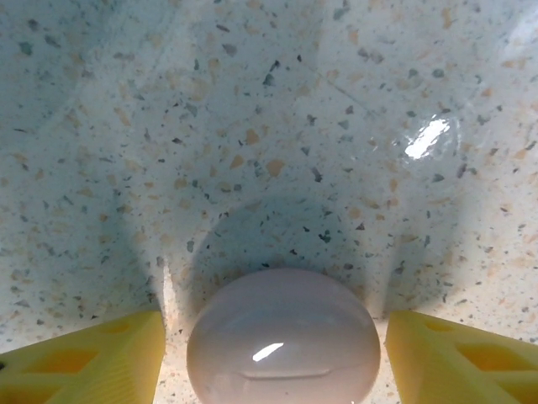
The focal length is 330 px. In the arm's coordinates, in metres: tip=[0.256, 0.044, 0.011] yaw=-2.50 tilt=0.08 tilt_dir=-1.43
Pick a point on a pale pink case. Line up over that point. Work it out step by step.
Pale pink case: pixel (283, 358)
Spot straight below the gripper: (275, 327)
Offset right in the image ≈ 0.001 m
Offset up in the image ≈ 0.008 m (measured in the arm's xy plane; from this camera angle, the point appears below the landing spot)
Image right, in the arm's axes = (cos(yaw), sin(yaw)) = (cos(-2.50), sin(-2.50)) = (-0.801, -0.598)
Image up, in the arm's axes = (-sin(yaw), cos(yaw)) = (0.598, -0.801)
Move = offset right · image right + offset up · image up = 0.001 · (-0.801, -0.598) + 0.008 · (0.598, -0.801) = (0.004, -0.007) m
Target = tip + move = (0.256, 0.044) + (0.004, -0.007) = (0.260, 0.037) m
Length of the move = √(0.004² + (-0.007)²) = 0.008 m
Lined up before the move (within 0.02 m)? 0.008 < 0.02, so yes
